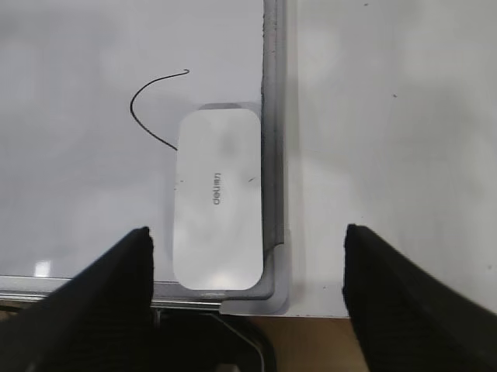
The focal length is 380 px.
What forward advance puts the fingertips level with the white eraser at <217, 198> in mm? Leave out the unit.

131

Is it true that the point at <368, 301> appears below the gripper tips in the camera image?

yes

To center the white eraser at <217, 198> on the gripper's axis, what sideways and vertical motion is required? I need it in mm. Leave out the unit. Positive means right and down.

[-17, 51]

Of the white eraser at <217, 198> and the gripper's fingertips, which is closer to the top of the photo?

the white eraser at <217, 198>

